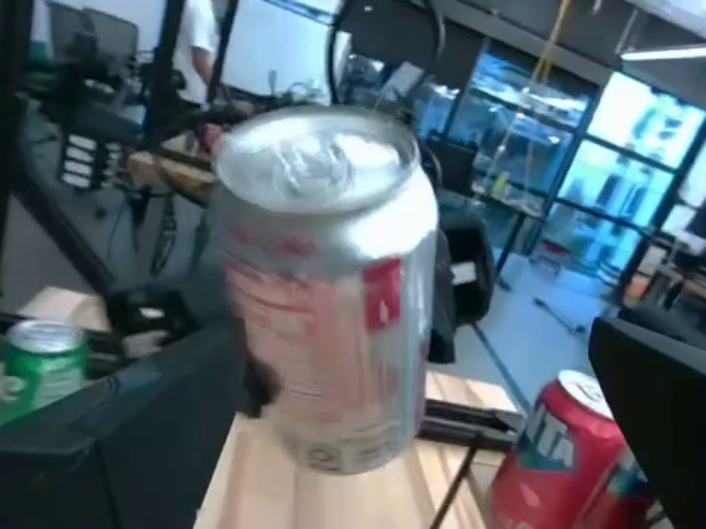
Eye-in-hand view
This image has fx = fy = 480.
Which one is closer to the lens, pixel x=618, y=222 or pixel x=268, y=46, in this image? -> pixel x=268, y=46
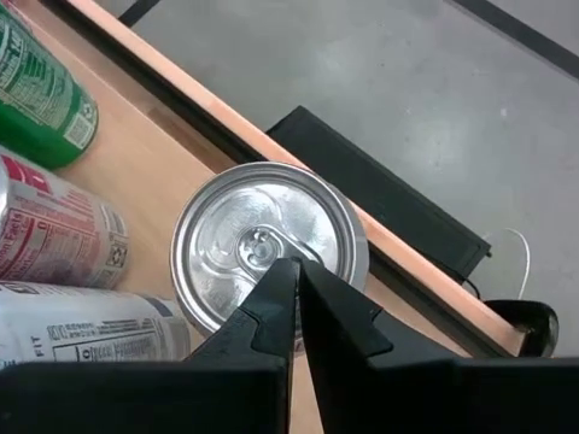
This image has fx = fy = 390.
Which one is closer to the lens, pixel x=561, y=23 or pixel x=288, y=179, in this image? -> pixel x=288, y=179
